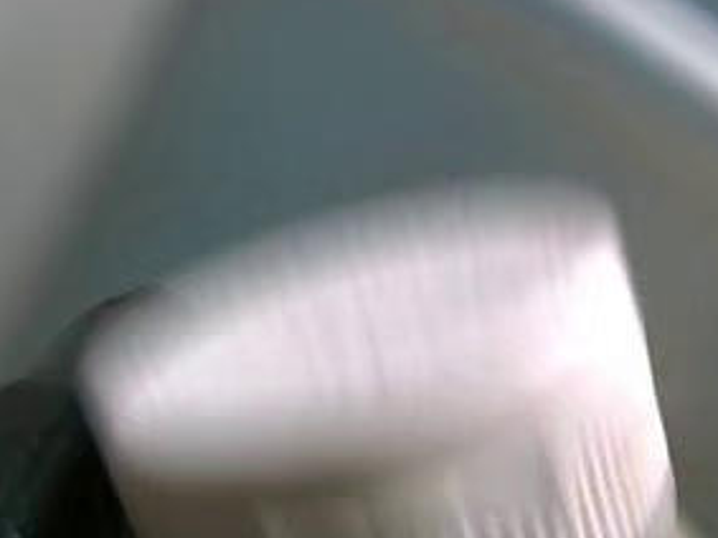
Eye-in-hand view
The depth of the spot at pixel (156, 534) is 7.1cm.
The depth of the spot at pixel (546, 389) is 6.4cm.
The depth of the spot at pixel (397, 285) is 7.5cm.
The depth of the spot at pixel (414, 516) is 6.2cm.
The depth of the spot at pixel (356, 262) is 8.7cm.
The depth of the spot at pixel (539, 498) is 6.3cm.
